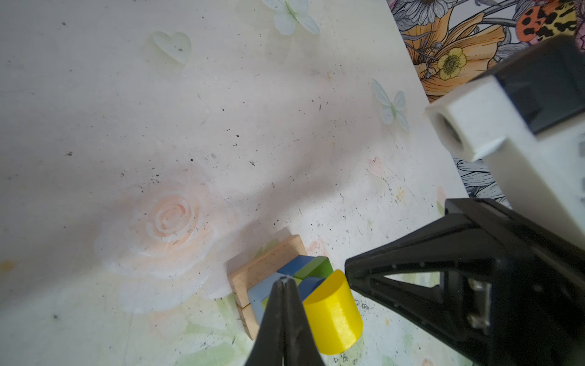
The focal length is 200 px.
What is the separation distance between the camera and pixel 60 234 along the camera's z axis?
5.28 inches

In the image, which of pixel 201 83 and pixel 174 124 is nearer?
pixel 174 124

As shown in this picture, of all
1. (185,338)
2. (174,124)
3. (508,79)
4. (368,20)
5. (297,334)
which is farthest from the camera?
(368,20)

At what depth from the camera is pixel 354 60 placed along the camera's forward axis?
1.175 ft

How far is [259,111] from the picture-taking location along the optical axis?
0.234 meters

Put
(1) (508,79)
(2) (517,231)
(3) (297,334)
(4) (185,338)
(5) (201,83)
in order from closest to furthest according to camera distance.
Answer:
1. (3) (297,334)
2. (1) (508,79)
3. (2) (517,231)
4. (4) (185,338)
5. (5) (201,83)

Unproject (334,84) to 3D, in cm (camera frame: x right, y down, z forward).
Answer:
(7.6, -13.1, 31.4)

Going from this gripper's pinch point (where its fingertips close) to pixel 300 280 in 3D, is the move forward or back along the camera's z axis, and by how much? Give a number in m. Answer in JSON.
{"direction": "forward", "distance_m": 0.055}

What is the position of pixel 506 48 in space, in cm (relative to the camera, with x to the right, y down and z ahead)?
(46.4, -25.0, 42.9)

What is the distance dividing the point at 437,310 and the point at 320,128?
0.209m

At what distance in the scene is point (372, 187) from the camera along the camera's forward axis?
30.5 cm

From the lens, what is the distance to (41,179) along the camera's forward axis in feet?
0.445

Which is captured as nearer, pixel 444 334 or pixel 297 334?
pixel 297 334

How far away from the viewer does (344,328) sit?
0.117 m

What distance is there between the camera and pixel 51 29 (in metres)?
0.156

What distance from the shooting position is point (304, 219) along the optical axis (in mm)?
232

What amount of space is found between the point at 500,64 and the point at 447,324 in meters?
0.128

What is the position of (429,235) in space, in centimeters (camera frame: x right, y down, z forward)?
(8.8, 3.4, 12.6)

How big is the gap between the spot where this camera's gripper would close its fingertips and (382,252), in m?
0.076

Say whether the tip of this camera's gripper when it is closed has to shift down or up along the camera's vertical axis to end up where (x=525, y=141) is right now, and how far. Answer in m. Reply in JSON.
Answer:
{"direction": "up", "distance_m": 0.064}

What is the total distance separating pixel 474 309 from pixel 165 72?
276 mm

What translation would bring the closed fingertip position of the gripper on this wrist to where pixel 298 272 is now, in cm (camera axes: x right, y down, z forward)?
(1.1, 1.9, 6.5)

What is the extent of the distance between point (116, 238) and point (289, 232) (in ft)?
0.478

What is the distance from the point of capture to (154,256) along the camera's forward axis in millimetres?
156

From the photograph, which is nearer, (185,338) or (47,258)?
(47,258)

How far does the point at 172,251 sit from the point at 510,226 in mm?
218

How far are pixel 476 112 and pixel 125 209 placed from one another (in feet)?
0.722
